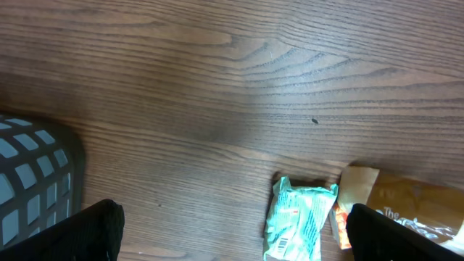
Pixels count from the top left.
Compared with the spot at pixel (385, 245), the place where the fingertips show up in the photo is higher.
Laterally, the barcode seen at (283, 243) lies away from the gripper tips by 0.062 metres to the right.
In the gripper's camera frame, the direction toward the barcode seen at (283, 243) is down.
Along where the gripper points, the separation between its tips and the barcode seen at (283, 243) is 0.126 metres.
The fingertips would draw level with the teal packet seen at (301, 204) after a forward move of 0.131 metres.
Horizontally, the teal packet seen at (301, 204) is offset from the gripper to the right.
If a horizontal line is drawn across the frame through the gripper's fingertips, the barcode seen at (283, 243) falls below it.
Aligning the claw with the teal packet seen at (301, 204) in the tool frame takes 0.078 metres to the right and 0.118 metres down.
